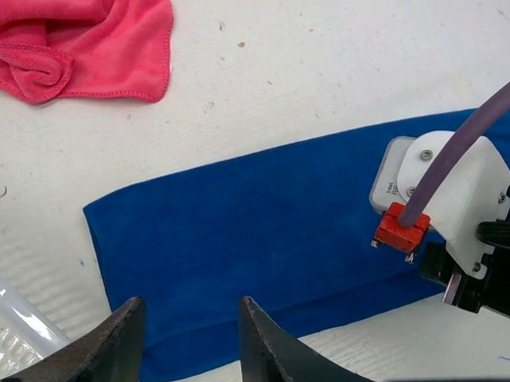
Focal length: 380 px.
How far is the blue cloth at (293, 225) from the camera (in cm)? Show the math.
Real size ≈ 15.8 cm
Opposite edges: (272, 149), (323, 328)
Apparent size = √((323 − 272)² + (328 − 149)²) = 186 px
Distance from the camera = focal length × real size ÷ apparent size = 380 × 15.8 ÷ 186 = 32.3 cm
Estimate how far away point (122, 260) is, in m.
0.309
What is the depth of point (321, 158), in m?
0.337
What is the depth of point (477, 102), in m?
0.364
